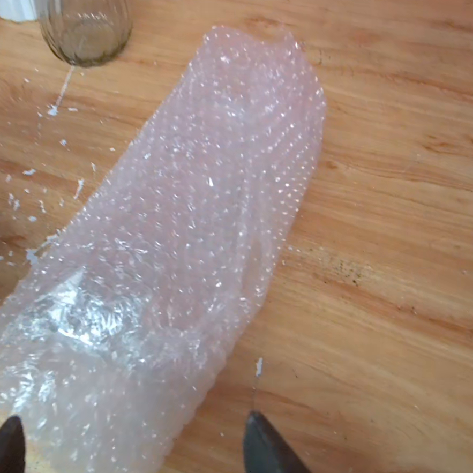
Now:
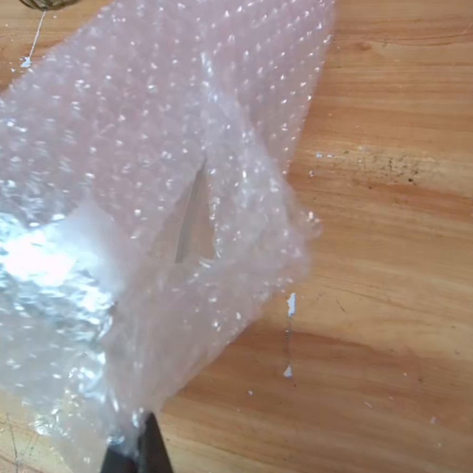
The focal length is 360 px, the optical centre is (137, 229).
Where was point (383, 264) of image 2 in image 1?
[328, 345]
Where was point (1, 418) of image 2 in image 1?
hidden
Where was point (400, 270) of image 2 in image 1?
[340, 351]
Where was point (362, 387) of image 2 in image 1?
[304, 439]
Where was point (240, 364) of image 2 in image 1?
[215, 410]
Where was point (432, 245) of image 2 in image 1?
[363, 335]
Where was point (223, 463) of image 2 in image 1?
out of view
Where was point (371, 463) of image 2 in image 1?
out of view
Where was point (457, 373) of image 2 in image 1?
[370, 436]
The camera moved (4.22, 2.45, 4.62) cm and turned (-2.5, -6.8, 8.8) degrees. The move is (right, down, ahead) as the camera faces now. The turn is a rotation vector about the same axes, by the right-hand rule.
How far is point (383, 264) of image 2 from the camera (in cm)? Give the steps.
In image 1: (328, 345)
Lens distortion: small, but non-square pixels can throw off triangulation
Depth by eye ≈ 19.7 cm
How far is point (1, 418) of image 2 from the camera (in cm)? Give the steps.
In image 1: hidden, so can't triangulate
Depth by eye ≈ 20.5 cm
